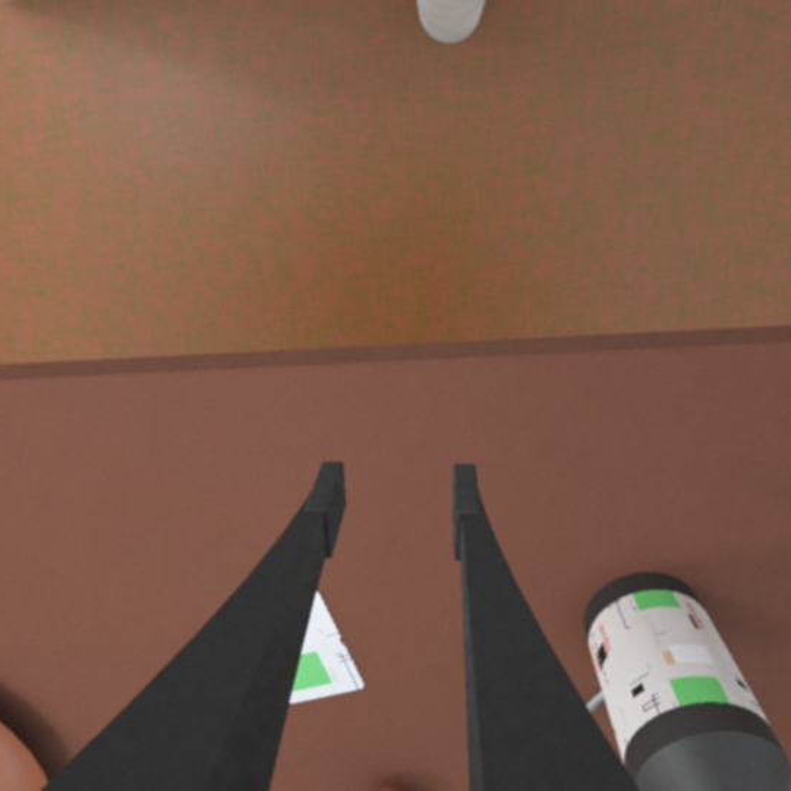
Please report the distance between the fingertips and the bottle. Report lengths in centimetres. Digits only.
Answer:
19.7
Report the horizontal and vertical correction that brings the gripper in line with the card. Report lengths in centimetres. Digits only. Positive means right and down.
Answer:
-6.0, 21.3
How big is the gap between the gripper tips and pixel <93, 665>? Report lengths in centimetres. Digits only.
Answer:
33.7
Going 22 cm along the direction the fingers point: short of the card still?
Answer:
no
Tell me whether the jaws would still fall short of pixel <487, 498> once pushed 30 cm along their axis.
Answer:
no
What is the lateral distance, with direction, from the gripper tips to pixel <487, 498>? Report lengths in centimetres. Digits only. Count right as positive.
Answer:
3.7
